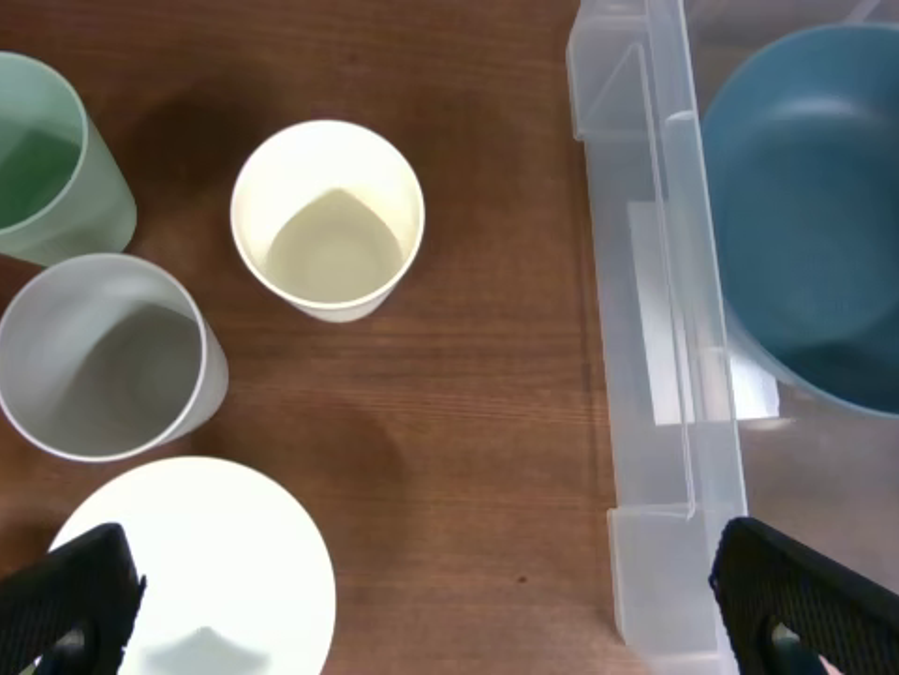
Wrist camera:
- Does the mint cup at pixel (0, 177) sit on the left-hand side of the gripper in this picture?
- yes
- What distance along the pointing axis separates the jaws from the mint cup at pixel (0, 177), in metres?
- About 0.220 metres.
